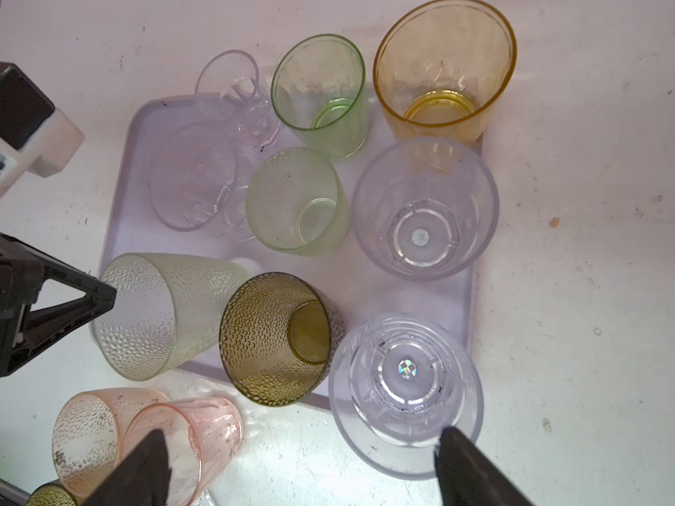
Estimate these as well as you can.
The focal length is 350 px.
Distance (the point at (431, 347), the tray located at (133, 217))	33.9 centimetres
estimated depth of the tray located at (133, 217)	38.1 centimetres
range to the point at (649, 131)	28.2 centimetres
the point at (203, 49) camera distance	39.9 centimetres
